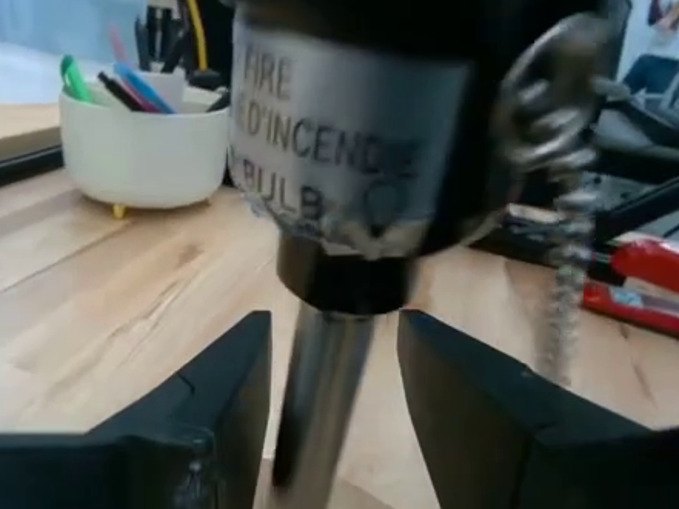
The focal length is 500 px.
the spot at pixel 213,254 distance to camera (cm)	42.9
nearer of the spot at pixel 105,2 and the spot at pixel 253,349	spot at pixel 253,349
depth at the spot at pixel 127,322 (cm)	32.0
the spot at pixel 117,225 vs the spot at pixel 436,71 farther	spot at pixel 117,225
depth at the spot at pixel 471,437 (cm)	7.5
